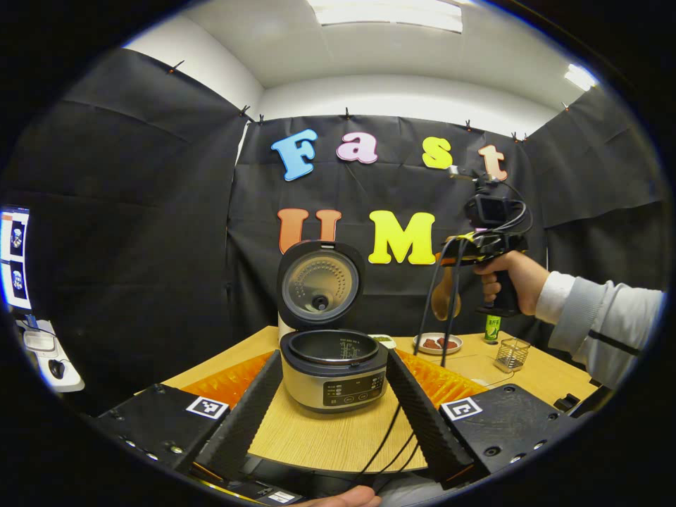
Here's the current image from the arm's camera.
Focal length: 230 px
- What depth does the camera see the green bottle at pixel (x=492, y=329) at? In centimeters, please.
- 69.7 cm
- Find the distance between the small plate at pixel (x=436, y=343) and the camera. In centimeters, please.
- 76.4 cm
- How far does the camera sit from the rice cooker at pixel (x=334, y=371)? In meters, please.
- 0.335 m
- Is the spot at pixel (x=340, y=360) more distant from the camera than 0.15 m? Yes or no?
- Yes
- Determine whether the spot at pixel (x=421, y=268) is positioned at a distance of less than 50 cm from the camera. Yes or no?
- No
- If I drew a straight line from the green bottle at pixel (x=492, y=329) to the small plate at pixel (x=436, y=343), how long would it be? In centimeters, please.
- 24.6 cm
